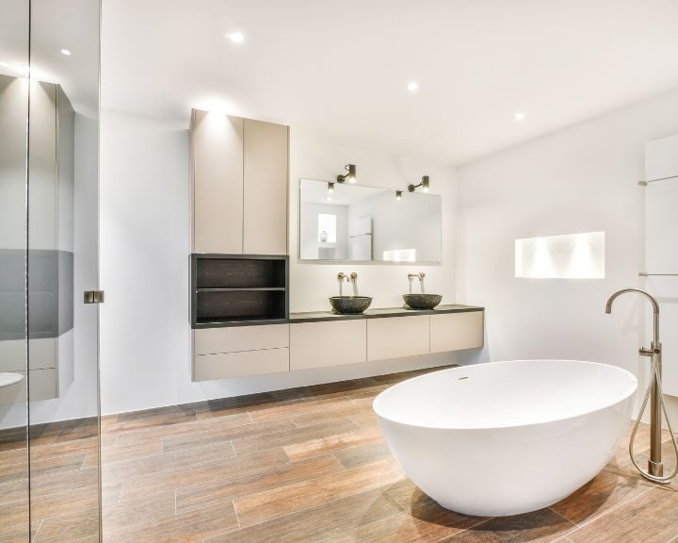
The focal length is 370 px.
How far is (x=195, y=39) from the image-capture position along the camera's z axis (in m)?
2.15

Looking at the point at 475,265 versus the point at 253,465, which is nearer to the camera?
the point at 253,465

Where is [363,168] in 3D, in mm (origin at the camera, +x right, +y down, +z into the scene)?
(264, -1134, 4098)

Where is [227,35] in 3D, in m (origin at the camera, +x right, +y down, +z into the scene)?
(-0.63, -1.34, 2.12)

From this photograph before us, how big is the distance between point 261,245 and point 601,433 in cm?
256

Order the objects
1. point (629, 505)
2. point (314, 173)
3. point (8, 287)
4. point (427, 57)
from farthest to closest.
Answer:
point (314, 173), point (427, 57), point (629, 505), point (8, 287)

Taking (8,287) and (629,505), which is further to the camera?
(629,505)

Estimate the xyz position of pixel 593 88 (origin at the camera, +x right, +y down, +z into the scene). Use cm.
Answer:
(184, -132, 269)

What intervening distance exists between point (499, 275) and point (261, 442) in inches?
118

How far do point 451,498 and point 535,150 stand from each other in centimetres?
333

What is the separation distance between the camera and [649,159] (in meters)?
2.79

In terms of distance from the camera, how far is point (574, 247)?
3465 mm

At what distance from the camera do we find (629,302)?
9.64ft

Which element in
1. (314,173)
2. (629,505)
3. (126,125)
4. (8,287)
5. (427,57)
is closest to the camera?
(8,287)

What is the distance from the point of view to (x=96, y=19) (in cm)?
155

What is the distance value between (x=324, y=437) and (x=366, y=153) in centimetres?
292

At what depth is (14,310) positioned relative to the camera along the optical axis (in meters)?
0.81

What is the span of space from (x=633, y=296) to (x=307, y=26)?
304 cm

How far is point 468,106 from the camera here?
118 inches

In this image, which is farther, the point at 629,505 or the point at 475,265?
the point at 475,265

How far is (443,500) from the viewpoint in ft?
5.67

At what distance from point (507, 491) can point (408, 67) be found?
244 cm

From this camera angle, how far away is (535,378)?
8.85ft
